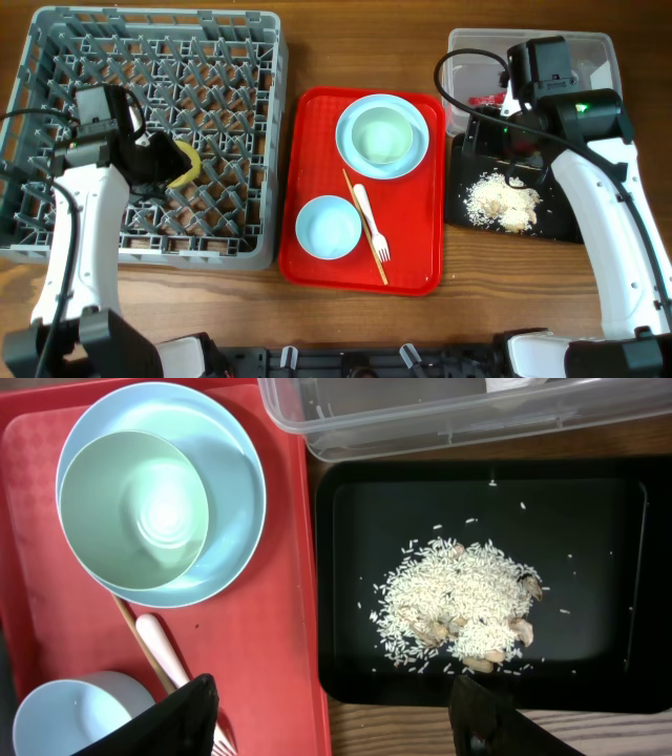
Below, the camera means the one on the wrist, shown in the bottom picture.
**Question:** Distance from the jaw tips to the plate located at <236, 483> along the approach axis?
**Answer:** About 0.220 metres.

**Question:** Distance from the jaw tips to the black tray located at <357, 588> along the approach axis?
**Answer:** About 0.189 metres.

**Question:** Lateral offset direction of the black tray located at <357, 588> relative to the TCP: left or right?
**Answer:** Right!

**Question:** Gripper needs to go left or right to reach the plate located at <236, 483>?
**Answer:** Left, judging by the image.

